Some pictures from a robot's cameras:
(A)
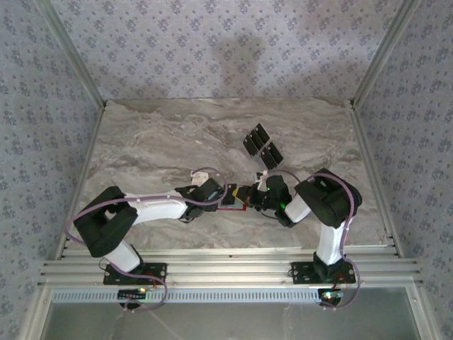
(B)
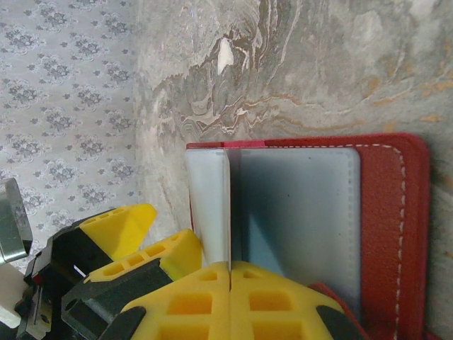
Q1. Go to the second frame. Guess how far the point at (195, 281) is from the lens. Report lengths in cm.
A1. 7.6

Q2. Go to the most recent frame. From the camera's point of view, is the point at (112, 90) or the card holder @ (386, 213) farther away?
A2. point at (112, 90)

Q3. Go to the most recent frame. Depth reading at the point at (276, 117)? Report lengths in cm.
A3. 10.6

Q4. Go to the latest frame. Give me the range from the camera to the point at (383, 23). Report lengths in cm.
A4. 6.3

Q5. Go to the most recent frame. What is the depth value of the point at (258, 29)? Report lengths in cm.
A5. 11.4

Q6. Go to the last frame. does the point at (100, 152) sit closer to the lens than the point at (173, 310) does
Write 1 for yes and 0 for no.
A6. 0

